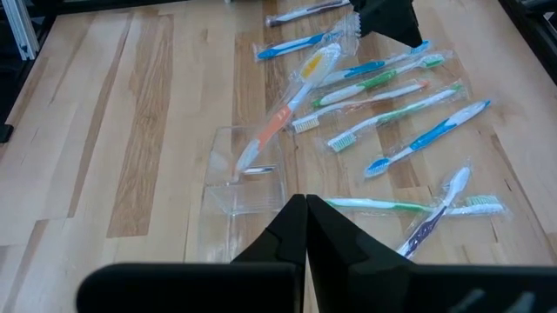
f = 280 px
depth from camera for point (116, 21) about 18.2 in
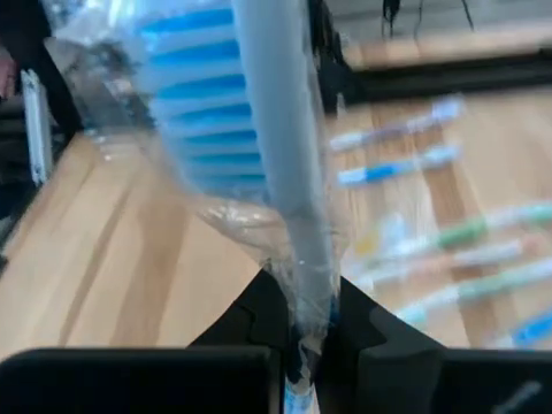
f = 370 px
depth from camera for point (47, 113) about 20.1 in
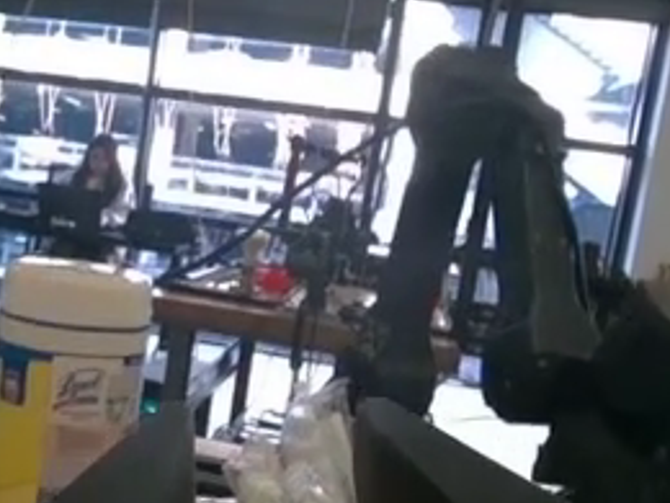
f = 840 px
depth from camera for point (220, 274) about 92.4 in
